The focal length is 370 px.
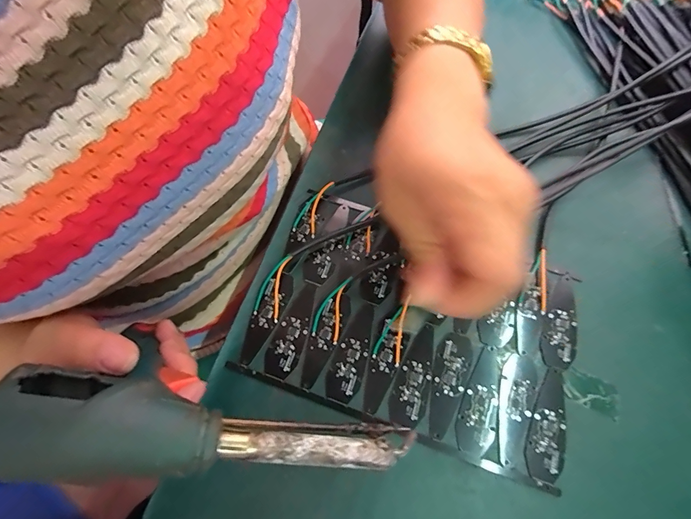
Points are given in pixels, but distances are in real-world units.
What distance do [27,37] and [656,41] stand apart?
0.466 meters

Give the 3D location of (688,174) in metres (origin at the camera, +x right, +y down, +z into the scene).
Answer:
(0.280, -0.069, 0.294)

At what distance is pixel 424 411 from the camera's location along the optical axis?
0.754 feet

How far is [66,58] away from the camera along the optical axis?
141 mm

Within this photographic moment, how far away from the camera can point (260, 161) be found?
0.212m

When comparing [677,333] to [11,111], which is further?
[677,333]

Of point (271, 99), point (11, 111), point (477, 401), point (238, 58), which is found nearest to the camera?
point (11, 111)

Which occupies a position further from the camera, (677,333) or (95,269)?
(677,333)

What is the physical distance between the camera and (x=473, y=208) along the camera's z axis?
0.459 feet

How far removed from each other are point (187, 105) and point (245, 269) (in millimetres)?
184

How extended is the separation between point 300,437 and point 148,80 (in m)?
0.171

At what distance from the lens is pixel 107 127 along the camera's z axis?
0.154 metres

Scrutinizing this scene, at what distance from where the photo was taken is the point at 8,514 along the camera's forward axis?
2.377ft

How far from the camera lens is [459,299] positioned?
0.153 m

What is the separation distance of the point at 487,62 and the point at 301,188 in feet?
0.505

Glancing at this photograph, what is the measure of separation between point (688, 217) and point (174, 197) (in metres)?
0.372

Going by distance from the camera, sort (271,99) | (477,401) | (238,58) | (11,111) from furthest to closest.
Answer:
(477,401)
(271,99)
(238,58)
(11,111)

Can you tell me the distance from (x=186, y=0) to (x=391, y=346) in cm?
21.5

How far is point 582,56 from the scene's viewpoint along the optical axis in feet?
1.168

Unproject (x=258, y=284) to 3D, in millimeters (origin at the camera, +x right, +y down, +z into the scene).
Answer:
(-62, 18, 261)

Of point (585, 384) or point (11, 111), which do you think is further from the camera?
point (585, 384)

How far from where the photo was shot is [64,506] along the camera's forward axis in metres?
0.834

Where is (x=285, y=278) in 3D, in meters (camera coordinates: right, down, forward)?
(-0.043, 0.014, 0.260)
